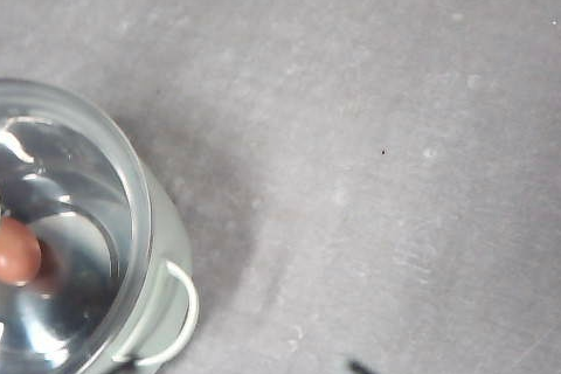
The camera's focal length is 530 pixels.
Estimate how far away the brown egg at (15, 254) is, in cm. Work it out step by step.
Physical span: about 4.4 cm
Opposite edges: (1, 282), (29, 229)
Span in the image = sqrt((29 - 1)^2 + (282 - 229)^2) = 60 px
Distance = focal length * physical span / span in the image = 530 * 4.4 / 60 = 38.9 cm
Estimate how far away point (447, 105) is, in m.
0.476
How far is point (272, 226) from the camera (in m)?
0.465
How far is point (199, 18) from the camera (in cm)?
53.4
